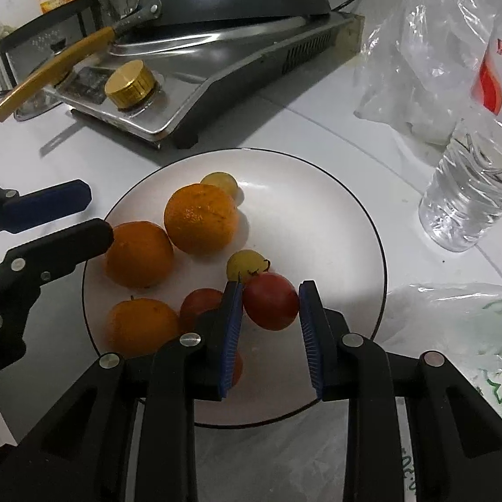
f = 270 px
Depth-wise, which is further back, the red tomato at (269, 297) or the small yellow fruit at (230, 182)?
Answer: The small yellow fruit, it's more distant.
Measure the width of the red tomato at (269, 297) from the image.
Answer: roughly 0.027 m
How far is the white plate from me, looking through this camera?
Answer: It's 0.181 m away.
